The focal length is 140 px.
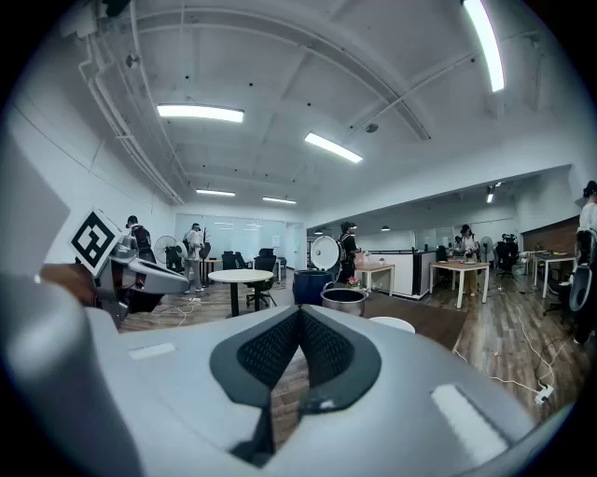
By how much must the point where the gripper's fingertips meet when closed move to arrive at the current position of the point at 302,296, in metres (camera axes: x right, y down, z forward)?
(0.018, 0.339, 0.776)

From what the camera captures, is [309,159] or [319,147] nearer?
[319,147]

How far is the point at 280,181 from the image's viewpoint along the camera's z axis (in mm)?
5079

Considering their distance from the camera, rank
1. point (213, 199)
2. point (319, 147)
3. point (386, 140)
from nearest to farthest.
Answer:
1. point (386, 140)
2. point (319, 147)
3. point (213, 199)

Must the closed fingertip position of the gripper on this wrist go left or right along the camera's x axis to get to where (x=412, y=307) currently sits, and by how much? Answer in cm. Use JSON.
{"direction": "right", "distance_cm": 68.7}

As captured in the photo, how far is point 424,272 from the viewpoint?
8.024 ft

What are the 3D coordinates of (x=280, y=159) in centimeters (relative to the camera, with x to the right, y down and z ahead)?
(-61.6, -229.8, 385.6)

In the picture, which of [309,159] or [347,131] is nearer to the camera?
[347,131]

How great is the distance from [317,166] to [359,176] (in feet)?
4.34

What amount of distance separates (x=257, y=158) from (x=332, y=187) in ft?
8.86

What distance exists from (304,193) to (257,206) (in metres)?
2.12

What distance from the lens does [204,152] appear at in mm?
3173

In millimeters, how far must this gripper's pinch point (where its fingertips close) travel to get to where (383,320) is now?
683

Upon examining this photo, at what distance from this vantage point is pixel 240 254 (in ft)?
16.67

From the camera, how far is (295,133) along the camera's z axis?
2.81 m

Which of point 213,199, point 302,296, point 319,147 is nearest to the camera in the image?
point 302,296

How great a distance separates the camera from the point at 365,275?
11.503 feet

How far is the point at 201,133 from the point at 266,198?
286.8cm

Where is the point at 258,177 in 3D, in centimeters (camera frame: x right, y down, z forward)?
(-154.0, -217.9, 480.8)

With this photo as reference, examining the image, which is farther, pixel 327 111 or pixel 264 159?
pixel 264 159

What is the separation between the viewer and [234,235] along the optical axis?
5.37 m

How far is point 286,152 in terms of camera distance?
3.52 meters

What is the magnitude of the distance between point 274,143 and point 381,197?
3.02 m

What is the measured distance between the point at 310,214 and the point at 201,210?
4.61 meters

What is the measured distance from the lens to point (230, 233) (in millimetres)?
5321

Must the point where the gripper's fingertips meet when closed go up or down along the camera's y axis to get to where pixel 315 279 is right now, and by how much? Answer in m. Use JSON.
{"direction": "down", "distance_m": 0.212}

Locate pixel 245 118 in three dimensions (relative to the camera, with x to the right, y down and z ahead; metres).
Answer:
(-1.135, -2.434, 2.283)
